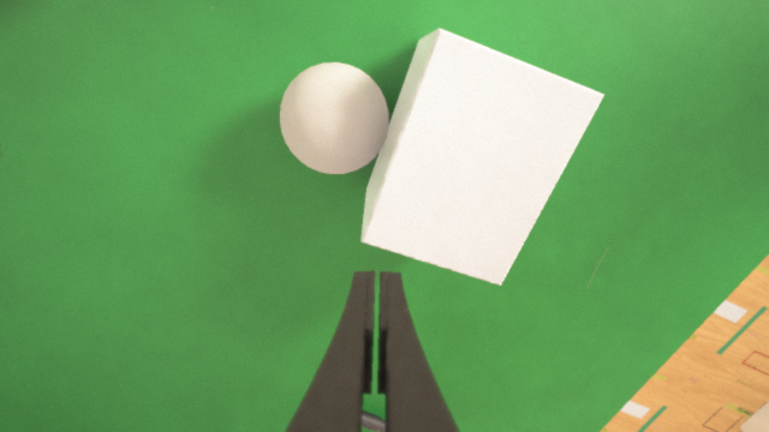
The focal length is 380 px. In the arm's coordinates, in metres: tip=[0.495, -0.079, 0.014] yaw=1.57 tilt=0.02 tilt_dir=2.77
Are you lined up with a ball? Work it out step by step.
Ball: pixel (334, 118)
Spot straight below the gripper: (378, 234)
Offset right in the picture ≈ -0.016 m
Offset up in the picture ≈ 0.035 m
Picture right, in the arm's axes = (cos(yaw), sin(yaw)) = (cos(1.57), sin(1.57)) = (0.001, 1.000)
Picture up, in the arm's axes = (-sin(yaw), cos(yaw)) = (-1.000, 0.001)
Move = offset right * picture right + offset up * picture up = -0.016 * (0.001, 1.000) + 0.035 * (-1.000, 0.001) = (-0.035, -0.016) m
New position = tip + move = (0.495, -0.079) + (-0.035, -0.016) = (0.460, -0.095) m
Distance to move = sqrt((-0.035)^2 + (-0.016)^2) = 0.038 m
Lined up (within 0.02 m)? 0.038 >= 0.02, so no
